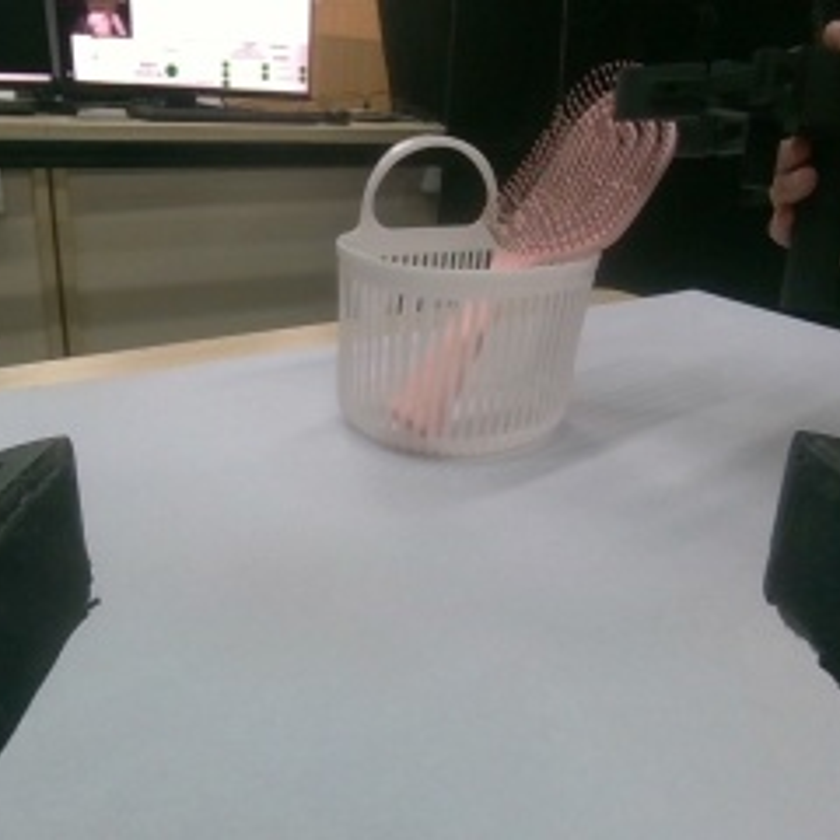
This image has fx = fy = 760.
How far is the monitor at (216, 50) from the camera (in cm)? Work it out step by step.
True size ≈ 58.5 cm
Edge pixels: (61, 50), (309, 50)
Size in pixels = 309 - 61 = 248 px
Depth = focal length · true size / size in pixels = 760 · 58.5 / 248 = 179.3 cm
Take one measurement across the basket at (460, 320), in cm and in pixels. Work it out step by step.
True size ≈ 11.7 cm
Edge pixels: (341, 276), (578, 325)
Size in pixels = √((578 - 341)² + (325 - 276)²) = 242 px
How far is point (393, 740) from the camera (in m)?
0.211
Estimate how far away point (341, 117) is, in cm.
178.0
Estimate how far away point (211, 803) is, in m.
0.190
